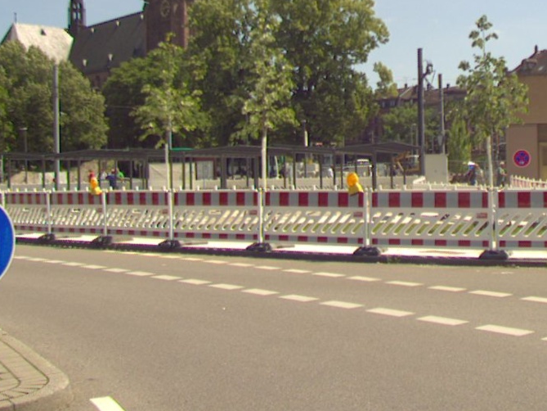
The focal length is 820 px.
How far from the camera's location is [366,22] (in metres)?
72.3

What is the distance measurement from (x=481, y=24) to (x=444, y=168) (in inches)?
628

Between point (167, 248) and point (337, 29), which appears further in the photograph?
point (337, 29)

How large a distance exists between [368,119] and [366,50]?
6.37 m

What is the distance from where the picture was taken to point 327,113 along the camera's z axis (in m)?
71.6

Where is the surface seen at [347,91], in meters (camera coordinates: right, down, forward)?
(6.93, -10.30, 74.68)

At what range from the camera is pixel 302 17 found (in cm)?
7122

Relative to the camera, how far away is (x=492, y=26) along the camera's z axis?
843 inches

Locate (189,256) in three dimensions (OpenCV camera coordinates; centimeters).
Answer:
(-150, 89, 1518)

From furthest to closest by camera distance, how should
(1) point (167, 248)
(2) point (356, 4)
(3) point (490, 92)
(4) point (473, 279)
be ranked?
(2) point (356, 4) → (3) point (490, 92) → (1) point (167, 248) → (4) point (473, 279)

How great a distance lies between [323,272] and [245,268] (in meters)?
1.28

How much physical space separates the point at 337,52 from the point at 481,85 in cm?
5366

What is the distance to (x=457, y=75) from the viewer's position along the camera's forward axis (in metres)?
22.0

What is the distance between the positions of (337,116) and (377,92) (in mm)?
6315

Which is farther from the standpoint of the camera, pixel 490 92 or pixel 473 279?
pixel 490 92

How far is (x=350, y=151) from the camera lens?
30758 mm

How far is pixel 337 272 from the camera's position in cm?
1193

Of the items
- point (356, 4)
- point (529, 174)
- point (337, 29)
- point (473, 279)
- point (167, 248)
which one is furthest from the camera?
point (337, 29)

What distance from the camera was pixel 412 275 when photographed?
453 inches

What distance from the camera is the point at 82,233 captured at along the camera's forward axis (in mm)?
18227

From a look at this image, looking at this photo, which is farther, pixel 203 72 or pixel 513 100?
pixel 203 72

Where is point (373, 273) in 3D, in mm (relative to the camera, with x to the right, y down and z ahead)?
(1428, 934, 11521)

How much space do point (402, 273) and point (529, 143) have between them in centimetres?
1791
